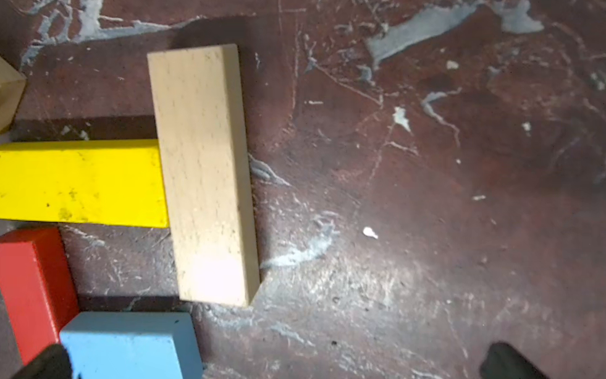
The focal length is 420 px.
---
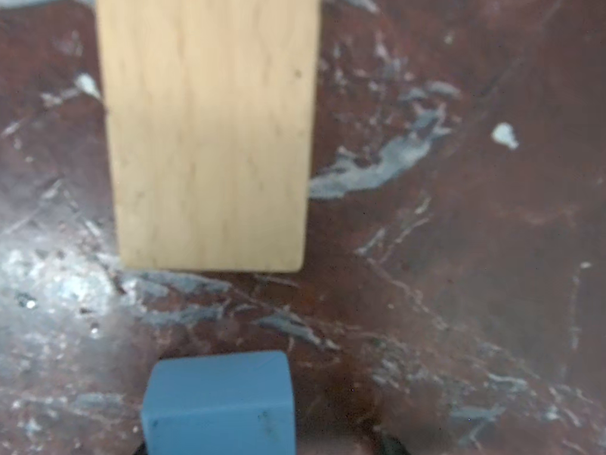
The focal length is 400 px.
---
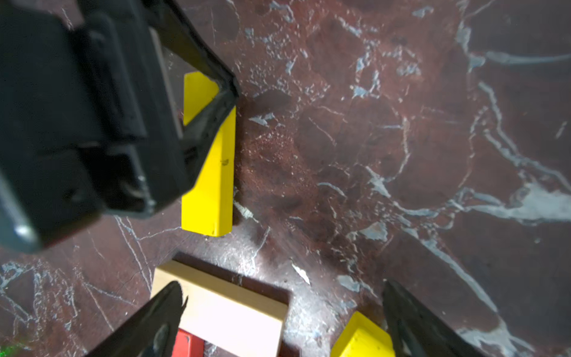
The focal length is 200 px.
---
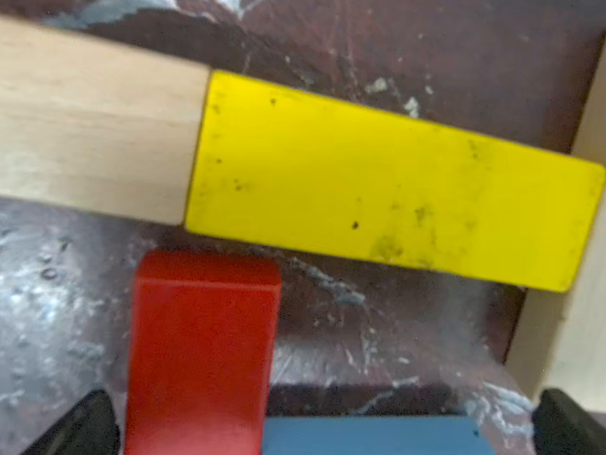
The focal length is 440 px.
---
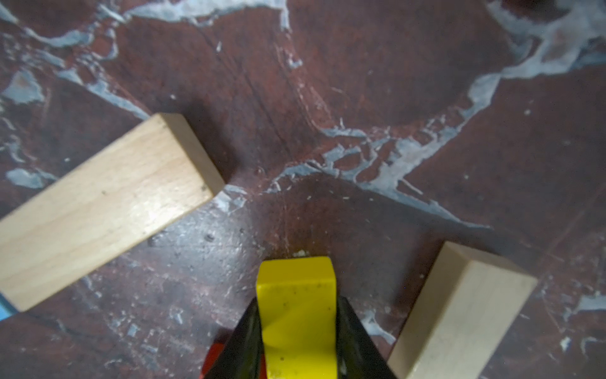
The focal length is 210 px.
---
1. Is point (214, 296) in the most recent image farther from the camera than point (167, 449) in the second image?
yes
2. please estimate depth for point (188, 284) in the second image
0.080 metres
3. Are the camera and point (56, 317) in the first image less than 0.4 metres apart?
yes
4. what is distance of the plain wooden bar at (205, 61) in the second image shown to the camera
0.054 metres
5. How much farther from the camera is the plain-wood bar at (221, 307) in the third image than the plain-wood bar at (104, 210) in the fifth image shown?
0.052 metres
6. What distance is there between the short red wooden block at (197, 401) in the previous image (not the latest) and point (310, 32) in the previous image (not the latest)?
0.078 metres
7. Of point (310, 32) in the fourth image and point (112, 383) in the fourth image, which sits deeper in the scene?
point (112, 383) in the fourth image
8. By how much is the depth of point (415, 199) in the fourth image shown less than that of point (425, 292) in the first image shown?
0.065 metres
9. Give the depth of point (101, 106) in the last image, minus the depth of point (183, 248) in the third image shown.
-0.069 metres
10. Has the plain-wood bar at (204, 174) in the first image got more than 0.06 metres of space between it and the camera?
yes
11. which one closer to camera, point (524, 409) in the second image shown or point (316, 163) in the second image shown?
point (316, 163) in the second image shown
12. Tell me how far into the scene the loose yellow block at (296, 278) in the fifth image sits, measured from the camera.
0.081 metres
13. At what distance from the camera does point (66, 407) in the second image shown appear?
0.086 metres
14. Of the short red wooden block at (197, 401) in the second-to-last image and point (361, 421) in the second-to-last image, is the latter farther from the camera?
yes
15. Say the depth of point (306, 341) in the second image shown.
0.089 metres
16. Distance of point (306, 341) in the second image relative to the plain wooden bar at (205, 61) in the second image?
0.058 metres
